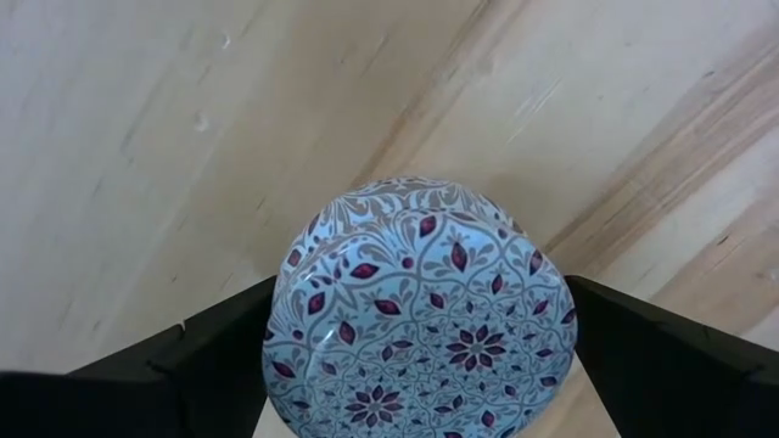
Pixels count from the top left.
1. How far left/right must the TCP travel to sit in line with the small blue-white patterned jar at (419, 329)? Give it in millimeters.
Left: 5 millimeters.
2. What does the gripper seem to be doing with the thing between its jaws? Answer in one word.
Grasping
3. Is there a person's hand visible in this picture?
No, there is no person's hand in view.
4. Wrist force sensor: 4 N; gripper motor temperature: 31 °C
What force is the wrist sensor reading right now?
The wrist force sensor reads 4 N.
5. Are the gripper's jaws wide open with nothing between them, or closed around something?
closed around something
